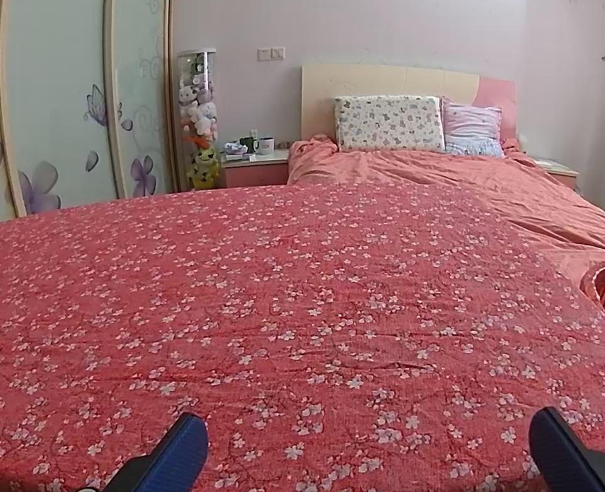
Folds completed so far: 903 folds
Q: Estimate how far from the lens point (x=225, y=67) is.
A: 2.36 m
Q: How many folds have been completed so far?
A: 903 folds
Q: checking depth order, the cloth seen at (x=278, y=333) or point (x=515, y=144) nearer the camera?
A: the cloth seen at (x=278, y=333)
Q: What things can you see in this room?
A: Bed, pillows, headboard, nightstands, wardrobe, stuffed toys, floral cloth
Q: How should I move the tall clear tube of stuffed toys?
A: Keep it upright and support its base
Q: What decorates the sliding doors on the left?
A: Purple flowers and a butterfly
